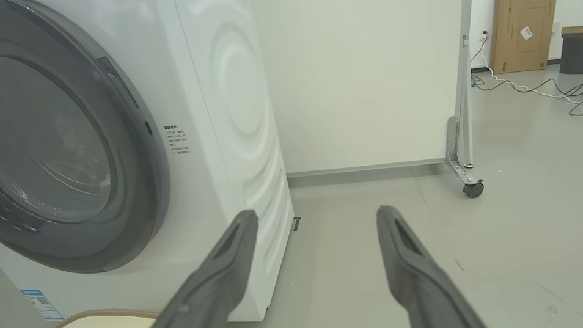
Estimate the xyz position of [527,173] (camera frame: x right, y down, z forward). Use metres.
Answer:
(0.871, 0.033, 1.029)

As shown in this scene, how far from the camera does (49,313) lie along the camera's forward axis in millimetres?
753

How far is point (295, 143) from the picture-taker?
45.44 inches

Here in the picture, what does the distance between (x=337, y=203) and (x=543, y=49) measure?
8.769ft

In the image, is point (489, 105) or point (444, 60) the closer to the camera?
point (444, 60)

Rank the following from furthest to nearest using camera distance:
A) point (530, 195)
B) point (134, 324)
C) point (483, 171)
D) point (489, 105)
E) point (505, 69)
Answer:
point (505, 69), point (489, 105), point (483, 171), point (530, 195), point (134, 324)

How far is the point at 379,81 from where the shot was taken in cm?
103.5

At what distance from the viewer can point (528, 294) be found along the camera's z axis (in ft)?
1.94

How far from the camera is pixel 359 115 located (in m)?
1.09

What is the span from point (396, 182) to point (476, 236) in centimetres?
39.2

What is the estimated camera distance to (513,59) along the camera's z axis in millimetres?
2467

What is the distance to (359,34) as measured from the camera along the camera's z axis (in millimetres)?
983

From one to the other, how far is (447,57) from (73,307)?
4.162ft

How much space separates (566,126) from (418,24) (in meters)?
1.04

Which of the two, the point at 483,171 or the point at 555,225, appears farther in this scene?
the point at 483,171

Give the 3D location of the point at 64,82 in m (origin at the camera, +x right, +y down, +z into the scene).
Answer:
(-0.324, -0.117, 0.459)

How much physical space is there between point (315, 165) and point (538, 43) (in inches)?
101.83

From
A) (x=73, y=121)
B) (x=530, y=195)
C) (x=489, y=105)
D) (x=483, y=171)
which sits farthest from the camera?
(x=489, y=105)

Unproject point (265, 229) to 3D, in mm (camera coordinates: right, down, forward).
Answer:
(-60, 159, 721)

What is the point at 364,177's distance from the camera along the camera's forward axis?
1.24m

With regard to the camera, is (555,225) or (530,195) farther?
(530,195)

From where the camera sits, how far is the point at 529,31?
237.8 centimetres

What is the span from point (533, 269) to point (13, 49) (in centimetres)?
106.5
